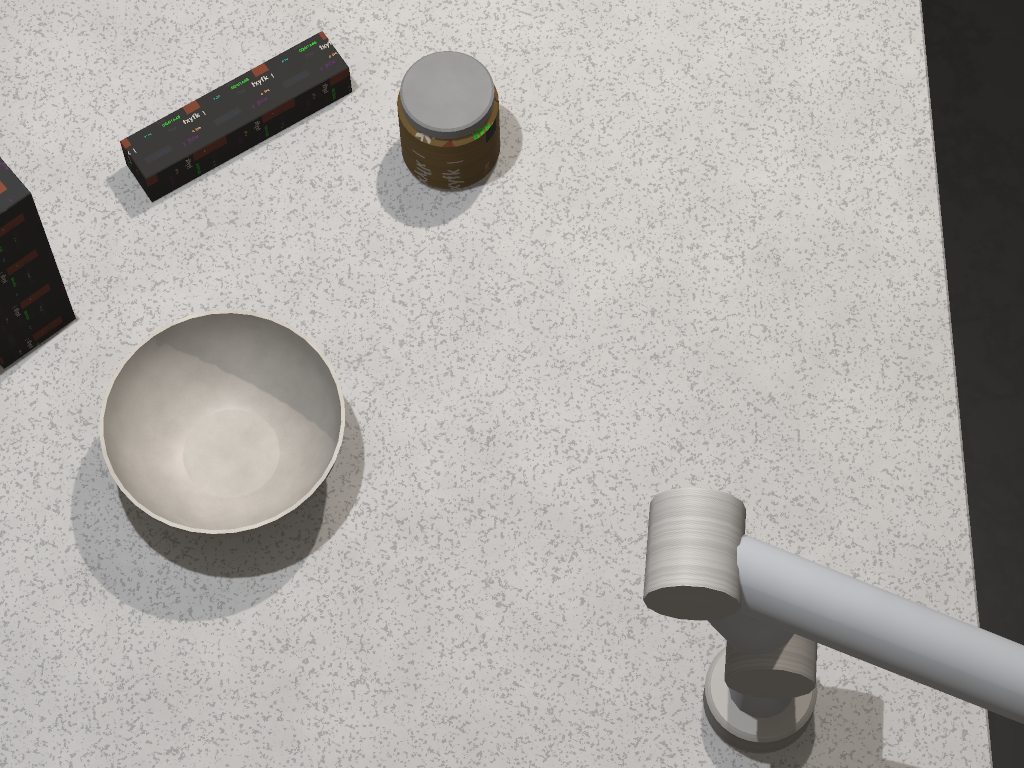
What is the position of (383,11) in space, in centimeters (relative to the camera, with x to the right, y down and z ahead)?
(-10.9, -31.6, 228.7)

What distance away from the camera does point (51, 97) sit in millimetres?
2255

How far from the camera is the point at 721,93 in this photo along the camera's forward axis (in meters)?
2.248

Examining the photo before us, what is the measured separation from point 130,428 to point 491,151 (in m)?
0.371

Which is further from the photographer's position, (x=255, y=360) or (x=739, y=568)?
(x=255, y=360)

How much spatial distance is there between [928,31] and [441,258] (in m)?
1.093

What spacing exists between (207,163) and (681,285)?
40.2 centimetres

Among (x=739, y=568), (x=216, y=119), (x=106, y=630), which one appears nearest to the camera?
(x=739, y=568)

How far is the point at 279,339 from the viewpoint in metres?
2.101

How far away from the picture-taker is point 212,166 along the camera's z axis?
2219 millimetres

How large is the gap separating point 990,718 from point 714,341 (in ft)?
2.528

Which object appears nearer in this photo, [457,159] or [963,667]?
[963,667]

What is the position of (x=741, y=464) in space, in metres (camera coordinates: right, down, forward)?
(0.179, 0.063, 2.105)

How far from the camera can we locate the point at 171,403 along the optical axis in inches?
83.37

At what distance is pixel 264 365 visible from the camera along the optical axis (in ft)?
6.956

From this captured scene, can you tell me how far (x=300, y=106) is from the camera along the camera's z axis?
222.3 centimetres

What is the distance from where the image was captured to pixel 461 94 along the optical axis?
2.141 meters

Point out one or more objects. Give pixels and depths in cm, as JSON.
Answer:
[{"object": "bowl", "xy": [222, 423], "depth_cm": 212.1}]
